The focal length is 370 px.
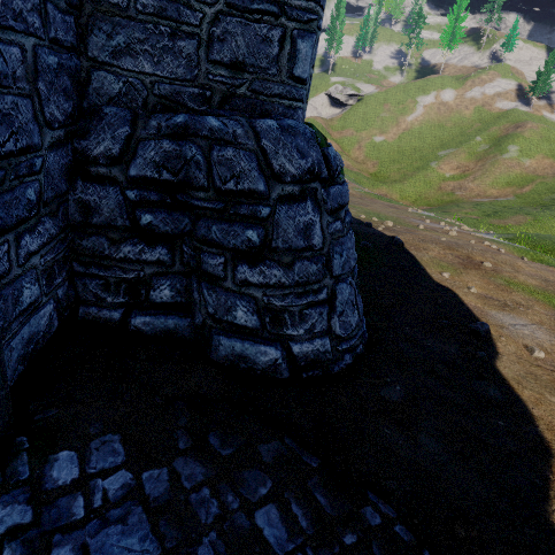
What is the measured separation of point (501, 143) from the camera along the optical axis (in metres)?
55.9

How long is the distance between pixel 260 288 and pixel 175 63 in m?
2.78

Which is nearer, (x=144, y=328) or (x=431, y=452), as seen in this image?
(x=431, y=452)

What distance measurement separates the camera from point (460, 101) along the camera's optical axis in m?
67.6

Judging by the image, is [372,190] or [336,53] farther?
[336,53]

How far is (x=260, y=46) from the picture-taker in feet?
13.4

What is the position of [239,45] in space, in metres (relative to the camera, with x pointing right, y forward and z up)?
(-0.44, 4.05, 2.68)

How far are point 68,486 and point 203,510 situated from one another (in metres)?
1.06

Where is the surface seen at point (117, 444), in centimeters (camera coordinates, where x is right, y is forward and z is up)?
(-140, 330, -144)

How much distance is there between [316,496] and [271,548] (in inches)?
22.2

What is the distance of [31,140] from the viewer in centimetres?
325

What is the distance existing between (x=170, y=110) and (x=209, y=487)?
3.97m

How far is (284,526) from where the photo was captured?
2.94 metres

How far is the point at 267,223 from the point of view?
3.99 metres

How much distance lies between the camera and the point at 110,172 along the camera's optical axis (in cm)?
412

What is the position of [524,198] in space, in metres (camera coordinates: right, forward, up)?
(31.01, 46.20, 10.16)

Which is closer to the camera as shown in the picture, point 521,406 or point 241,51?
point 241,51

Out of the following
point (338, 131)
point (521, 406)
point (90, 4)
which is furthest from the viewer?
point (338, 131)

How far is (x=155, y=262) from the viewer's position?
444cm

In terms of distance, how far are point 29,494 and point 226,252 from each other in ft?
8.65

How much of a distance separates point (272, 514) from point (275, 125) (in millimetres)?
3640

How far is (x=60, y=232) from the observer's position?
410 centimetres

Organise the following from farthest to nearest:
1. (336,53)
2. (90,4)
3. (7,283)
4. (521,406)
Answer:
1. (336,53)
2. (521,406)
3. (90,4)
4. (7,283)
